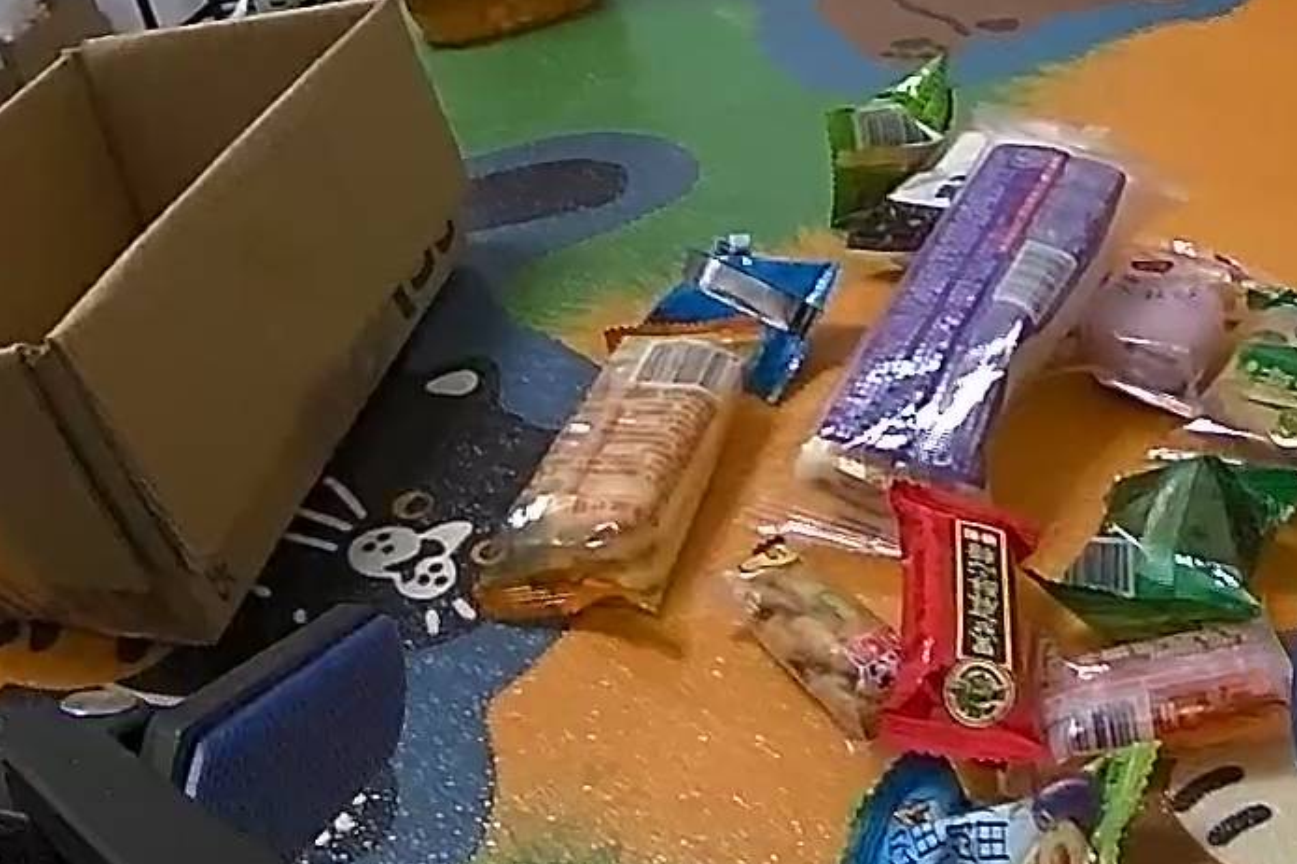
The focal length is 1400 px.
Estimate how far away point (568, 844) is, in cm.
27.3
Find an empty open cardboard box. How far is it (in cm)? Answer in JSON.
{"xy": [131, 327], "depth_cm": 29.7}
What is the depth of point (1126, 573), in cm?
27.7
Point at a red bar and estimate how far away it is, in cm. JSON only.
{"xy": [962, 616], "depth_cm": 27.2}
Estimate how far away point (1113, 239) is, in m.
0.362
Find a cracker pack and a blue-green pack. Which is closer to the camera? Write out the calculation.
Cracker pack: pixel (626, 467), depth ≈ 33.5 cm
Blue-green pack: pixel (971, 859), depth ≈ 23.1 cm
Depths: 23.1 < 33.5
Closer: blue-green pack
